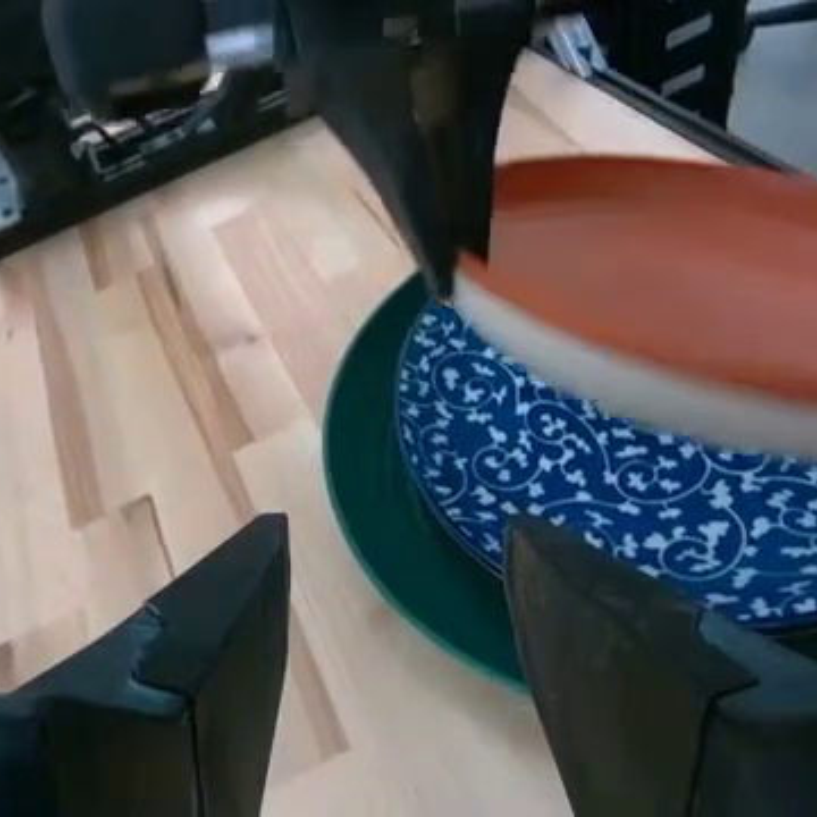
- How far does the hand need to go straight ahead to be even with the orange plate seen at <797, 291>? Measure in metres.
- 0.147 m
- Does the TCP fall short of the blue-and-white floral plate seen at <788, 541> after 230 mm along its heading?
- No
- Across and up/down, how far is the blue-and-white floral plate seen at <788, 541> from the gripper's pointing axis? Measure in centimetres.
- 13.4 cm to the right, then 6.1 cm down
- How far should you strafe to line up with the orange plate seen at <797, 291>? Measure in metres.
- 0.144 m to the right
